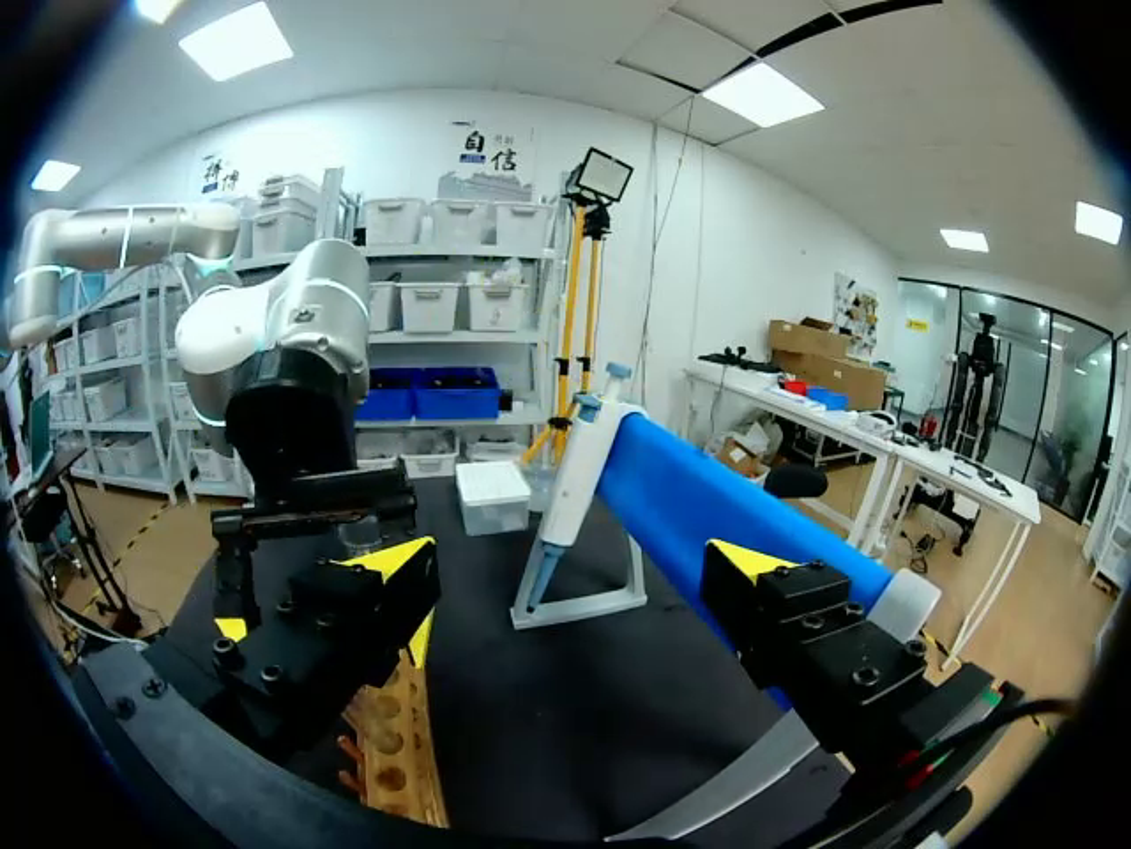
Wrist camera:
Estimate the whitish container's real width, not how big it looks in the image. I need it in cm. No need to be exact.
11 centimetres
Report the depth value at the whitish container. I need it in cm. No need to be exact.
53 centimetres
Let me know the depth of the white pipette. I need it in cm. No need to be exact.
26 centimetres
